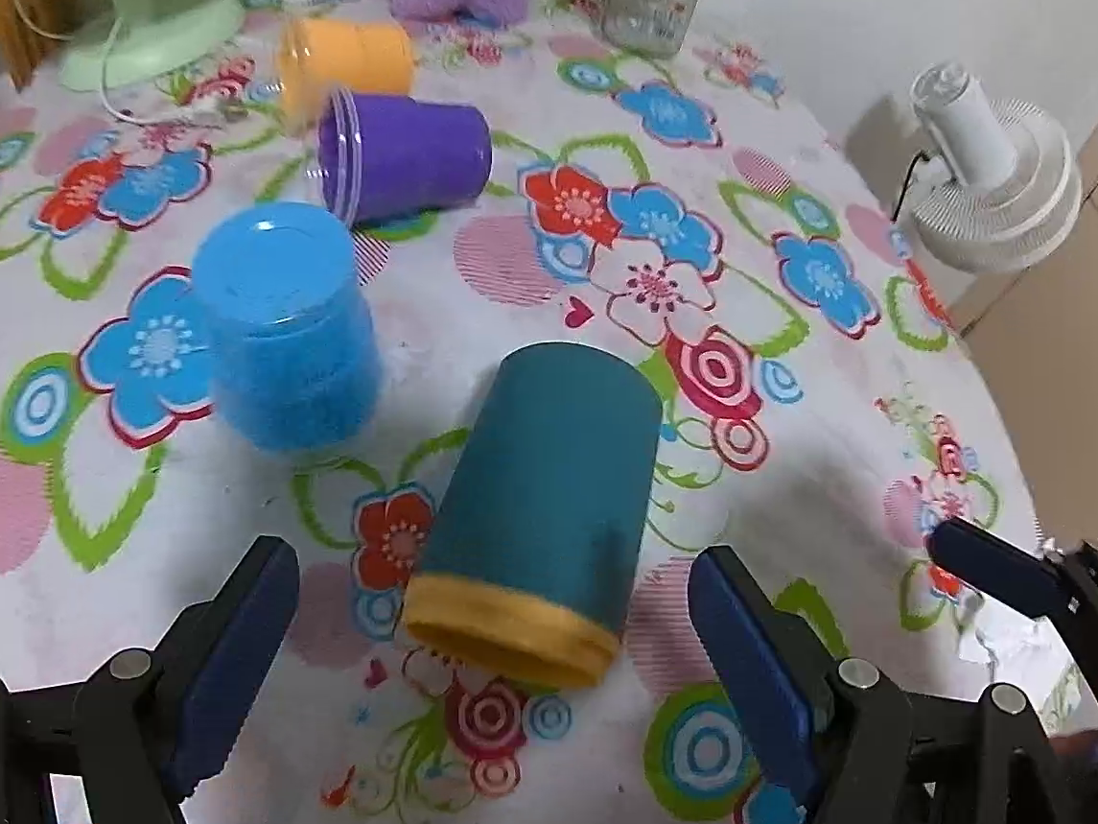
Compared to 20 cm, is the teal cup wider? Answer yes or no.
Answer:
No.
What's the span of the teal cup along its longest direction? Answer in a sentence.
Answer:
The longest visible dimension of the teal cup is 11.2 cm.
Please compute the straight-line distance between the table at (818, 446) and the teal cup at (540, 514). Answer in a sentence.
Answer:
The table and the teal cup are 17.2 cm apart.
What is the distance between the camera and the table? Answer in a sentence.
Answer:
In camera coordinates, the table has a depth of 25.3 cm.
